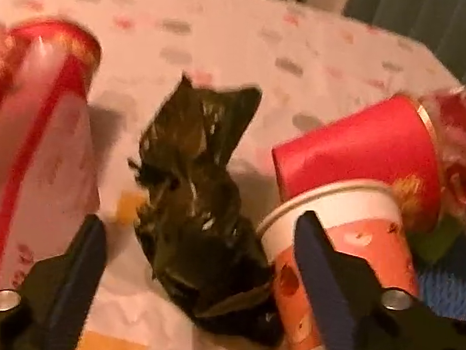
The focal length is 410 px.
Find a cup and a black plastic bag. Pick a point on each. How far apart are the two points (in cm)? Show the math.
Cup: pixel (359, 214), depth ~ 15.3 cm
Black plastic bag: pixel (204, 252), depth ~ 14.5 cm
Difference in the image plane ~ 6.4 cm
Depth difference = 15.3 - 14.5 = 0.8 cm
Total distance = sqrt(difference in the image plane**2 + depth difference**2) = sqrt(6.4**2 + 0.8**2) = 6.4 cm
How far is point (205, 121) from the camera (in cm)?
18.9
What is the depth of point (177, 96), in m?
0.209
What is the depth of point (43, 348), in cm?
6.2
